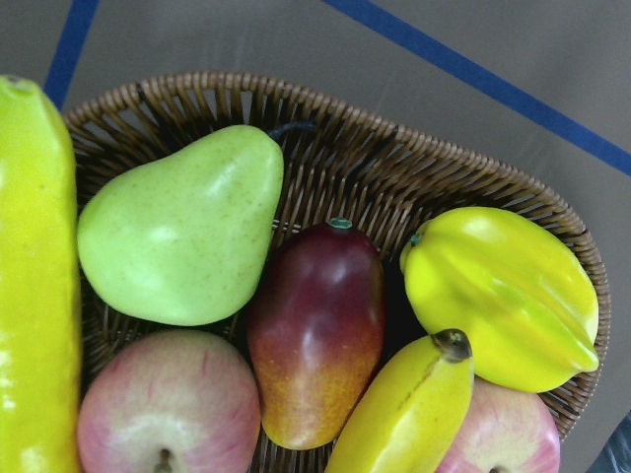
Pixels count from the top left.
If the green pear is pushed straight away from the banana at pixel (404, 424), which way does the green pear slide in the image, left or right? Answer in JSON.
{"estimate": "left"}
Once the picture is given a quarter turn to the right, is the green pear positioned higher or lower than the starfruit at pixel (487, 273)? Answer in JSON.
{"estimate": "higher"}
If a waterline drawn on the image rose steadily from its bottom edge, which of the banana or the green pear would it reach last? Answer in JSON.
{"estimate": "the green pear"}
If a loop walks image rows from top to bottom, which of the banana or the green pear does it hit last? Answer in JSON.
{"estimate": "the banana"}
